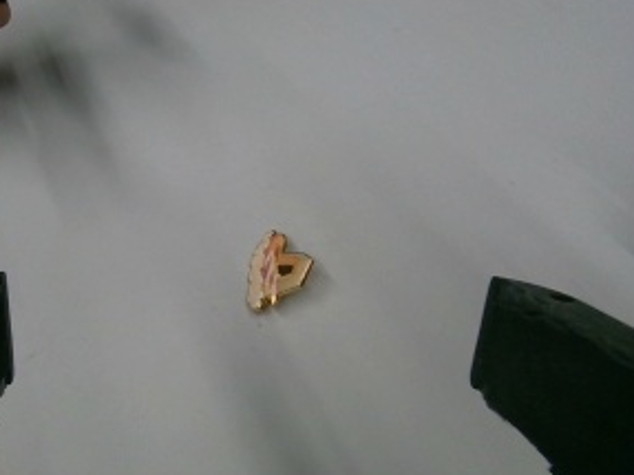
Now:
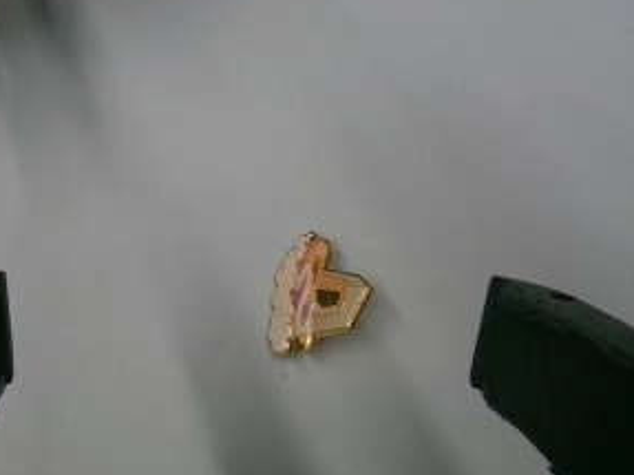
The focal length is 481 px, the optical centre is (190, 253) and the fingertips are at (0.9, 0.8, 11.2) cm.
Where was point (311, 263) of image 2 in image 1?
[274, 250]
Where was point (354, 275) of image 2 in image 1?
[302, 253]
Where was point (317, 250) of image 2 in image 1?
[277, 241]
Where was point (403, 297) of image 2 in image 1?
[335, 269]
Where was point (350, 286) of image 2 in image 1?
[299, 260]
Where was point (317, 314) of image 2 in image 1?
[279, 280]
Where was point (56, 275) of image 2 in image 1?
[83, 271]
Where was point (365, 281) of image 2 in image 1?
[309, 256]
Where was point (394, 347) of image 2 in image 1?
[331, 300]
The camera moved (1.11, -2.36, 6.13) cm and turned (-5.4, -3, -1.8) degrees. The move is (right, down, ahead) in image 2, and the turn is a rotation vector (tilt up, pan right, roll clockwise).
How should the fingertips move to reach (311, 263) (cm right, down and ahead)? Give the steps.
In image 1: (274, 250)
Lens distortion: small
With the camera's turn undone = (274, 250) rotated by (5.4, 3, 1.8) degrees = (301, 207)
Shift in y = 207 − 263 = -56 px
Pixels from centre = 207 − 253 = -46 px
Depth = (focal length × move down − pixels from centre × move ahead) / shift = (481 × (-2.36) − (-46) × 6.13) / (-56) = (-1135.16 − (-281.98)) / (-56) = -853.18 / (-56) = 15.2 cm
Right of the camera = (x − centre x) × depth / focal length = (311 − 190) × 15.2 / 481 = 3.8 cm
Down from the camera = (y − centre y) × depth / focal length = (263 − 253) × 15.2 / 481 = 0.3 cm
Offset = (right, down, depth) − fingertips = (3.8, 0.3, 15.2) − (0.9, 0.8, 11.2) = (2.9, -0.5, 4.0) cm
Between the fingers? no
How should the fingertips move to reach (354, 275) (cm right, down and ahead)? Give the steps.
In image 1: (302, 253)
Lens distortion: small
With the camera's turn undone = (302, 253) rotated by (5.4, 3, 1.8) degrees = (330, 211)
Shift in y = 211 − 275 = -64 px
Pixels from centre = 211 − 253 = -42 px
Depth = (focal length × move down − pixels from centre × move ahead) / shift = (481 × (-2.36) − (-42) × 6.13) / (-64) = (-1135.16 − (-257.46)) / (-64) = -877.7 / (-64) = 13.7 cm
Right of the camera = (x − centre x) × depth / focal length = (354 − 190) × 13.7 / 481 = 4.7 cm
Down from the camera = (y − centre y) × depth / focal length = (275 − 253) × 13.7 / 481 = 0.6 cm
Offset = (right, down, depth) − fingertips = (4.7, 0.6, 13.7) − (0.9, 0.8, 11.2) = (3.8, -0.2, 2.5) cm
Between the fingers? no
